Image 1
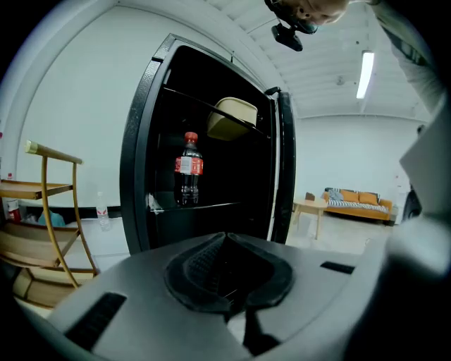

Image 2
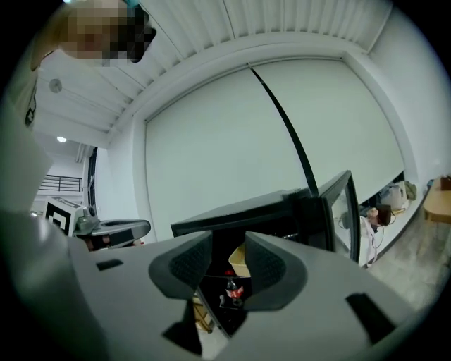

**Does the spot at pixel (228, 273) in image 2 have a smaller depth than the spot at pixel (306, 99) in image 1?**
Yes

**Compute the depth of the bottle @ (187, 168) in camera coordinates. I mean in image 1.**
About 0.21 m

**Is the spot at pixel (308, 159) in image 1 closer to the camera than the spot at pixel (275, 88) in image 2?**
No

